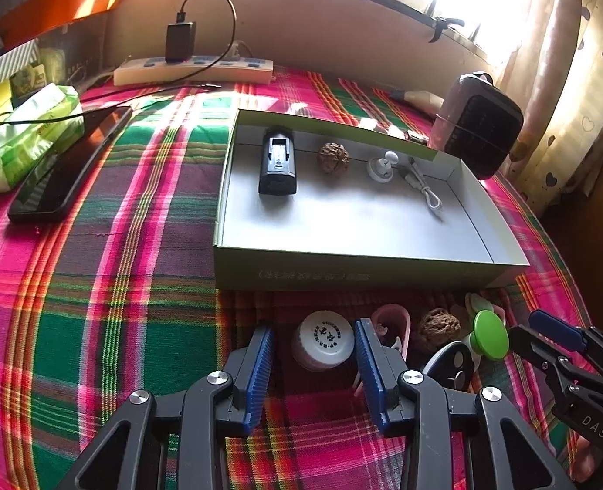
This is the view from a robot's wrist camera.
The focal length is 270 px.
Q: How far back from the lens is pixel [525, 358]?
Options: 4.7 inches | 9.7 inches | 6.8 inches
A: 4.7 inches
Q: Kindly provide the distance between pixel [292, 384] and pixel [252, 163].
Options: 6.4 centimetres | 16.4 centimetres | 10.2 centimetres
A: 16.4 centimetres
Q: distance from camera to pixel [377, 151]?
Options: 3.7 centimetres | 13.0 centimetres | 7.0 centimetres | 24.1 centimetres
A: 24.1 centimetres
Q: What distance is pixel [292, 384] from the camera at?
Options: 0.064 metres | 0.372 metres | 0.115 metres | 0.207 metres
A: 0.115 metres
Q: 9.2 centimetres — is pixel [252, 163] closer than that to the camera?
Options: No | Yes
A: No
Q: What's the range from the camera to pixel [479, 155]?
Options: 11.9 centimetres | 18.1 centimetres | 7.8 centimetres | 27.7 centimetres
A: 27.7 centimetres
